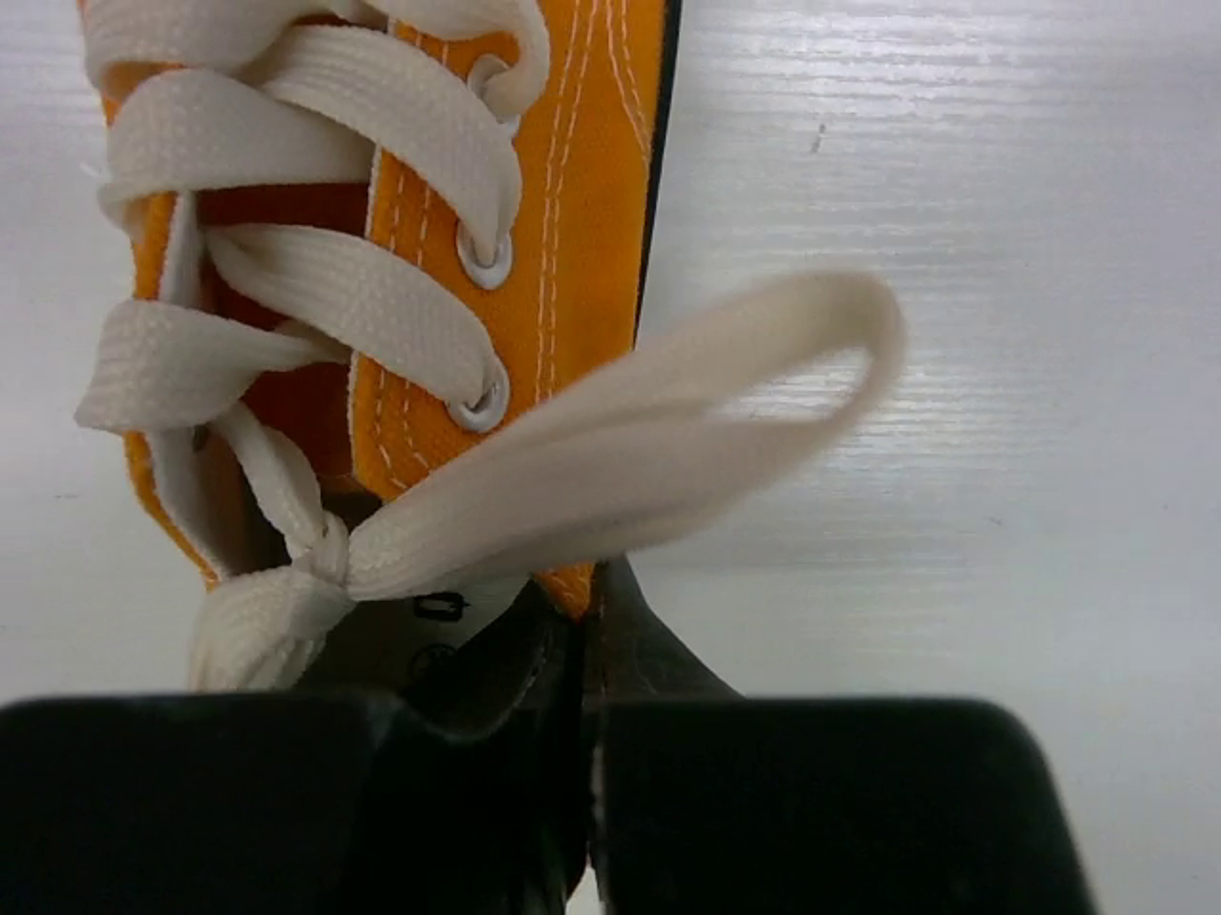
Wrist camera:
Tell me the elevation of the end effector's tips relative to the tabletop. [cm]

1.6 centimeters.

